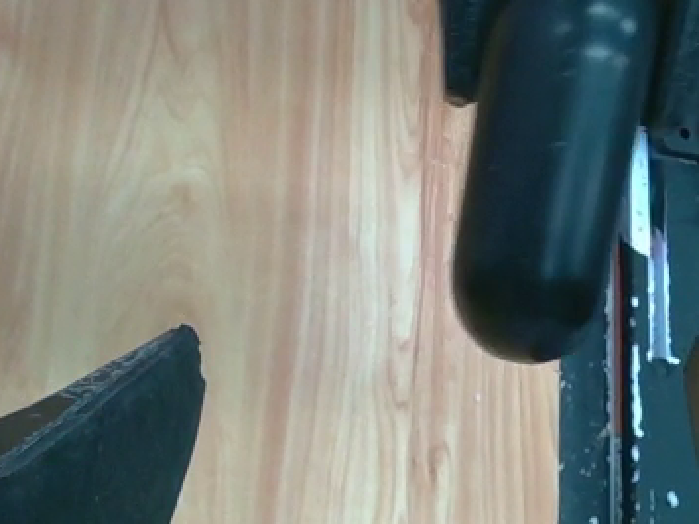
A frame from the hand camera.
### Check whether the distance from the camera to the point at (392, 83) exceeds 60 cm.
no

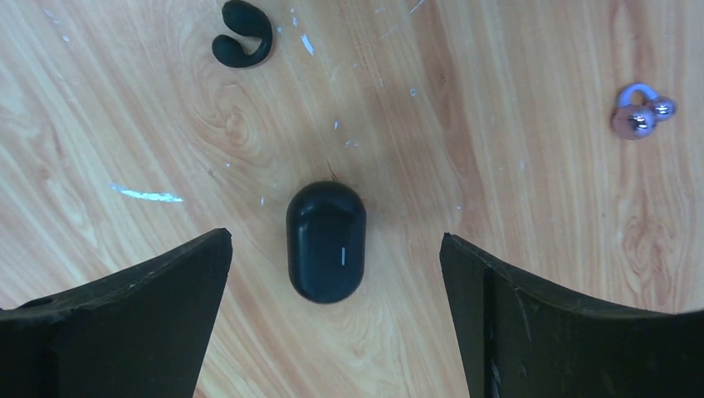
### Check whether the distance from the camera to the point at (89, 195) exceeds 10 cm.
yes

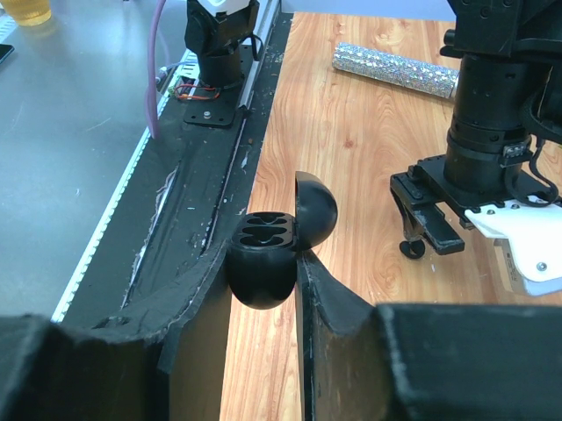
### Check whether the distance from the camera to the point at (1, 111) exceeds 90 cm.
no

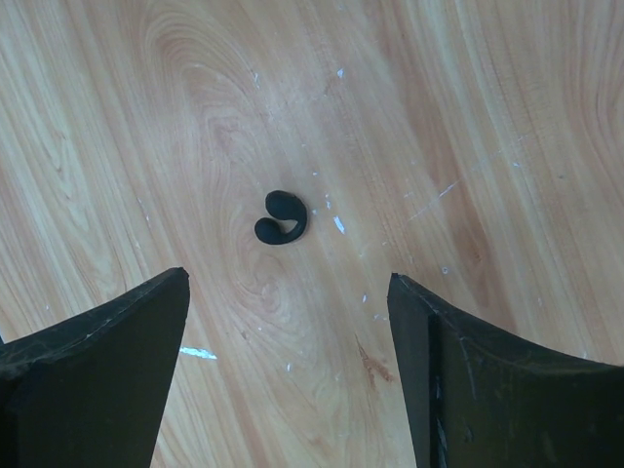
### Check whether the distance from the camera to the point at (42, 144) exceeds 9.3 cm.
yes

